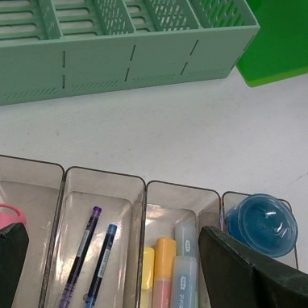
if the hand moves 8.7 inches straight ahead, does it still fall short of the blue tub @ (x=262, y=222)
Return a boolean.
false

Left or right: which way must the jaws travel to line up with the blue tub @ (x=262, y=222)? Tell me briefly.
In the photo, the blue tub @ (x=262, y=222) is found to the right of the gripper.

